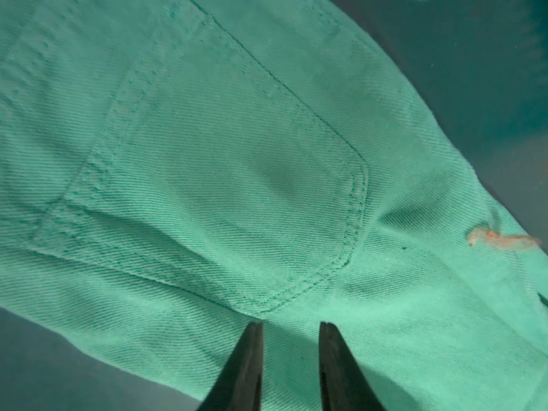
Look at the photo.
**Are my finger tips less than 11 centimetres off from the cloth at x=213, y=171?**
yes

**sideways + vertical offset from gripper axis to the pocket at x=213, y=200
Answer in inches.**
1.7 inches to the left, 1.3 inches up

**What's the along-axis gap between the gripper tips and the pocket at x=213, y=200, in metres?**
0.051 metres

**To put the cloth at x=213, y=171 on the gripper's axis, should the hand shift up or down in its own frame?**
up

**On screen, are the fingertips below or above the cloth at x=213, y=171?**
below

